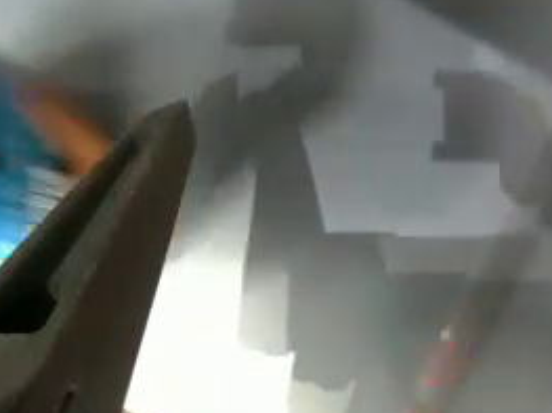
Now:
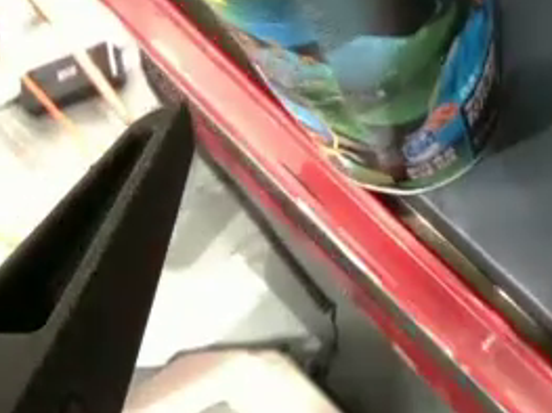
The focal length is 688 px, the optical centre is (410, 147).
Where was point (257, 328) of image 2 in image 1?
hidden
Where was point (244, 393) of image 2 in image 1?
out of view
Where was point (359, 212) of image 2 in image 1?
out of view
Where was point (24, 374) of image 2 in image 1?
on the gripper
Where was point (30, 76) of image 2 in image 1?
out of view
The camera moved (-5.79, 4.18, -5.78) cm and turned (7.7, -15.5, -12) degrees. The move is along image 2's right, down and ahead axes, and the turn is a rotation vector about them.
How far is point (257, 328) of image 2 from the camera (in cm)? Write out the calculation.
Same point in image 1: hidden, so can't triangulate
Depth by eye ~ 105.9 cm
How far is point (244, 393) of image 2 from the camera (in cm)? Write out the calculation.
Same point in image 1: out of view, so can't triangulate
Depth by eye ~ 97.8 cm
